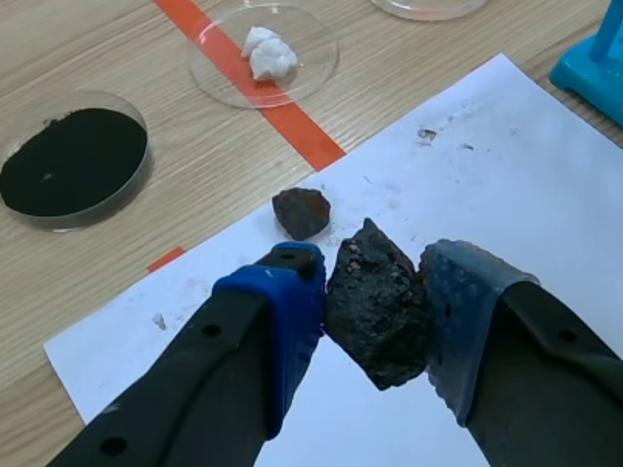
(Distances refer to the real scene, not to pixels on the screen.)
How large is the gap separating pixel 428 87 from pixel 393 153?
0.055 m

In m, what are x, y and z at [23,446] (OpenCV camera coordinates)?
(-0.125, 0.092, 0.257)

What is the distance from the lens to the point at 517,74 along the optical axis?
361 millimetres

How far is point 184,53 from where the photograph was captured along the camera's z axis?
0.387 m

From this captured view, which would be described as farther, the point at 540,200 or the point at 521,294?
the point at 540,200

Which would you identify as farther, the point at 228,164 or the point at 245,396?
the point at 228,164

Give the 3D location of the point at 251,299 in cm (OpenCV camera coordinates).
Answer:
(-1.1, 1.2, 11.3)

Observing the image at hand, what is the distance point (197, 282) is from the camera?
29.7 centimetres

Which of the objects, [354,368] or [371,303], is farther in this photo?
[354,368]

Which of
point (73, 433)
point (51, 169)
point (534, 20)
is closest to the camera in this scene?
point (73, 433)

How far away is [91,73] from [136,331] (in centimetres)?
18.2

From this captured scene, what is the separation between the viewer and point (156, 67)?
0.381 m

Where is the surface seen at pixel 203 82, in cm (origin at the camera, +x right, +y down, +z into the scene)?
(-6.5, -9.0, 37.1)

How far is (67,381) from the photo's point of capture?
272 mm

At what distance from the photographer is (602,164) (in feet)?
1.056

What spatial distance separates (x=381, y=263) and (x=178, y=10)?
32.3 cm

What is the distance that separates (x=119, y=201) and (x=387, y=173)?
0.142m

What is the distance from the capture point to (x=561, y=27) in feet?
1.253

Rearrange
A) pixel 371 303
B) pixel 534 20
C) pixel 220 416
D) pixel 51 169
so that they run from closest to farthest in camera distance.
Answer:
pixel 220 416 → pixel 371 303 → pixel 51 169 → pixel 534 20

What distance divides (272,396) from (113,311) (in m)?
0.190

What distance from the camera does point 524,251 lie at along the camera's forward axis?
29.6 centimetres

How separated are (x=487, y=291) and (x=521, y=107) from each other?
26.0cm

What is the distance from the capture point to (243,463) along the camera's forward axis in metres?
0.108
